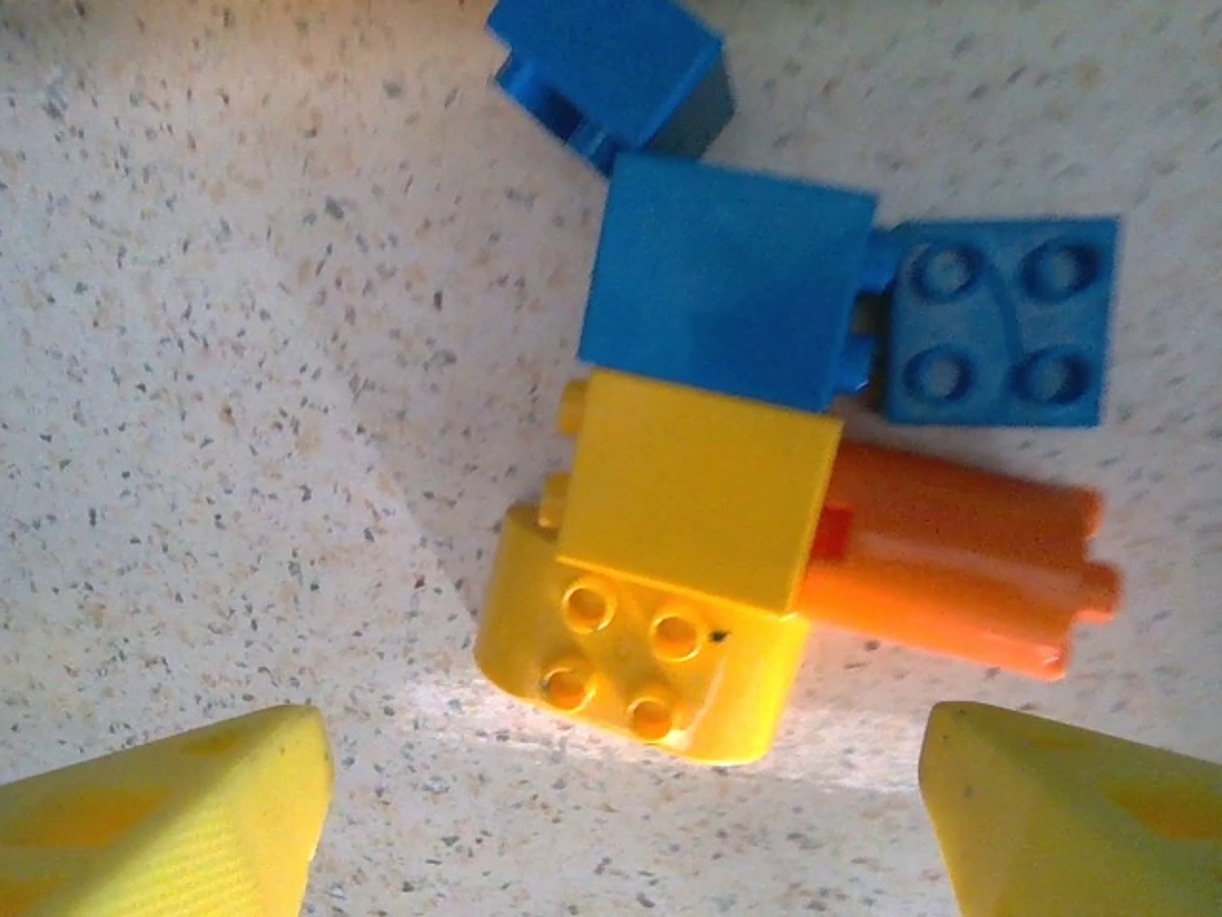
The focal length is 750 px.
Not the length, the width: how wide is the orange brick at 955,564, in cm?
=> 2.9 centimeters
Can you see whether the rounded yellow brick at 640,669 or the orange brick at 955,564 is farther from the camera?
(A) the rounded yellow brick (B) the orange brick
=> A
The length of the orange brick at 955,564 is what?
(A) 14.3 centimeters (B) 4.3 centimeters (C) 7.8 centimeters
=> B
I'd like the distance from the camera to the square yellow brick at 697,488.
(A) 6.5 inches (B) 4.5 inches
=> B
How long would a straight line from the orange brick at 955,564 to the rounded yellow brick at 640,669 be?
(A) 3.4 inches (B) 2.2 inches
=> B
